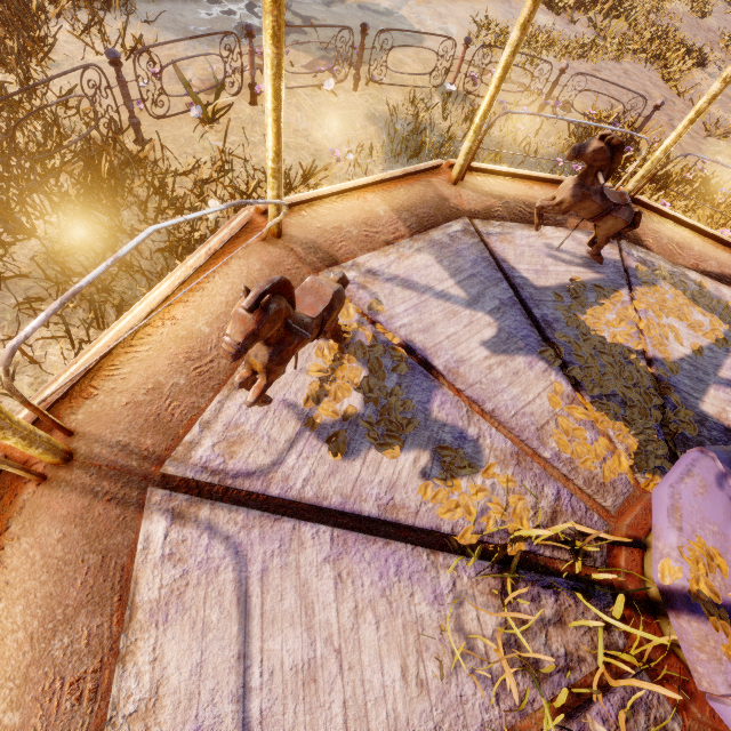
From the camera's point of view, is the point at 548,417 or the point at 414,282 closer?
the point at 548,417

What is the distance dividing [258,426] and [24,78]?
262 inches

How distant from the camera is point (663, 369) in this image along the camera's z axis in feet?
9.95

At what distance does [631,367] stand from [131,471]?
357 centimetres

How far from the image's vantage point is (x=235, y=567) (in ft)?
5.78

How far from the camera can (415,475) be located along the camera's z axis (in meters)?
2.18

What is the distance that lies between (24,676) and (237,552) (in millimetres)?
825

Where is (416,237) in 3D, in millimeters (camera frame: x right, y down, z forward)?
(442, -1117, 3178)

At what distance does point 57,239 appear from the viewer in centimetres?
403

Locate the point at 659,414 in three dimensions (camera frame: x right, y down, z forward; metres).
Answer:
(2.24, 0.37, 2.78)

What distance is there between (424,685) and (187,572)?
1224 millimetres

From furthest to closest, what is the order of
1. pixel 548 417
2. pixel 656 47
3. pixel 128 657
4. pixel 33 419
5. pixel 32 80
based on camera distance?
pixel 656 47
pixel 32 80
pixel 548 417
pixel 33 419
pixel 128 657

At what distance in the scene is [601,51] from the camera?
10.7 metres

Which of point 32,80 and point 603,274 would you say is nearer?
point 603,274

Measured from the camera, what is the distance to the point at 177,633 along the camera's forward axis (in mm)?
1598

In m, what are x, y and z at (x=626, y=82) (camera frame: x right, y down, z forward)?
(7.02, -7.60, 9.83)

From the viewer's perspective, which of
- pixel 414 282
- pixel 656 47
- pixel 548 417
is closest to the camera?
pixel 548 417

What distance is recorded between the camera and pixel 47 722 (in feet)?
4.48

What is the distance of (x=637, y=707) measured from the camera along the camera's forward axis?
1836 mm

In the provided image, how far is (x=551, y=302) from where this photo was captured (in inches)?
125

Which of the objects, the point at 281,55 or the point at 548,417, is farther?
the point at 548,417

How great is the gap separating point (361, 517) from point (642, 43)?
55.7ft

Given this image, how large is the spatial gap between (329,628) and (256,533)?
56 cm
